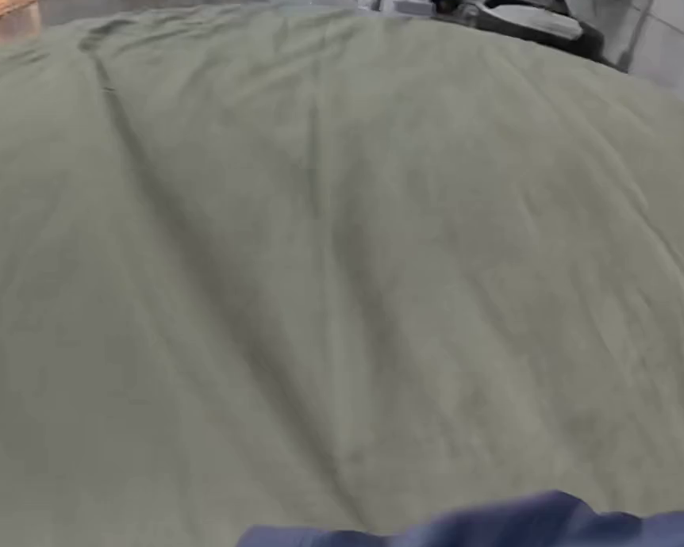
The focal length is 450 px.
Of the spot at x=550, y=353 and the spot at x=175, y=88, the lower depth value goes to the spot at x=550, y=353.
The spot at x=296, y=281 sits 16.4 cm from the camera.
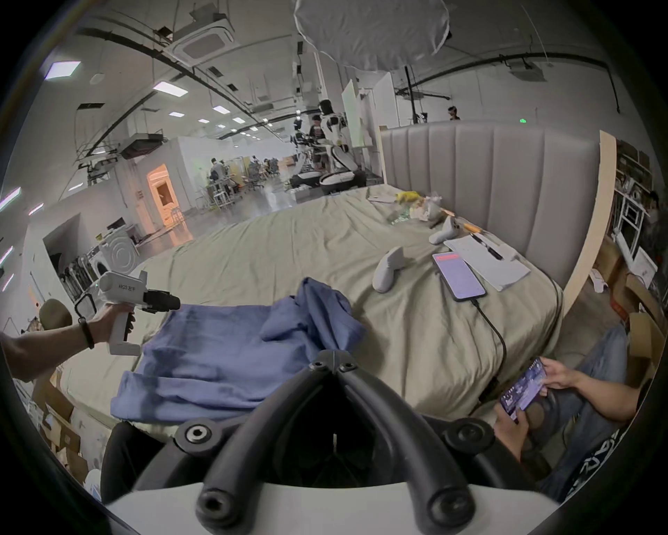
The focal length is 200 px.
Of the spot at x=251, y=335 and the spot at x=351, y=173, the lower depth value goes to the spot at x=251, y=335.
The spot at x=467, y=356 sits 23.9 cm from the camera.
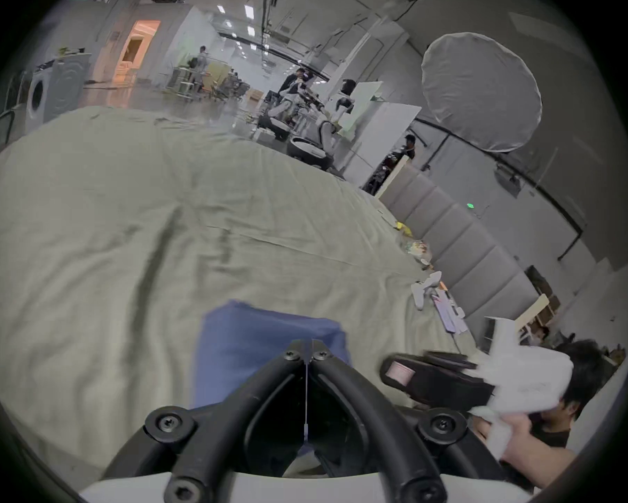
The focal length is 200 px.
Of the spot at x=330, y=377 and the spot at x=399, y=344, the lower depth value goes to the spot at x=330, y=377.
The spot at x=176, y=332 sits 17.7 cm from the camera.
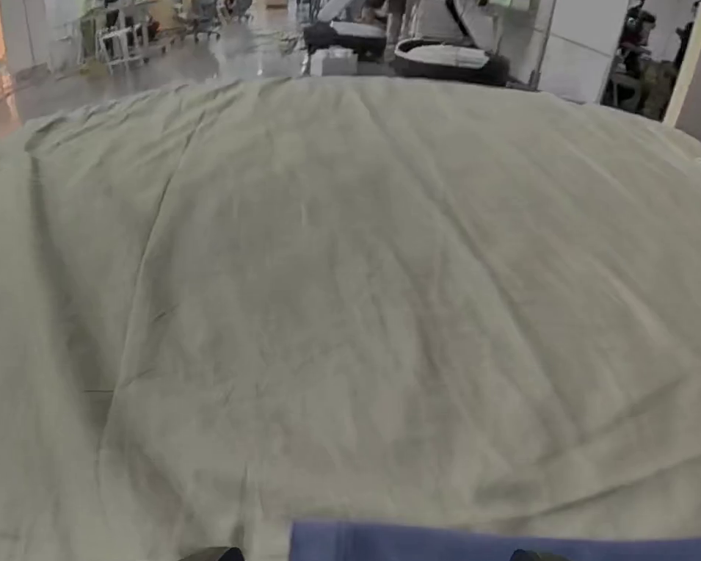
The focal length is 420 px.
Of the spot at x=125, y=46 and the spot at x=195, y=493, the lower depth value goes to the spot at x=195, y=493.
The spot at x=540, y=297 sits 23.4 cm from the camera.
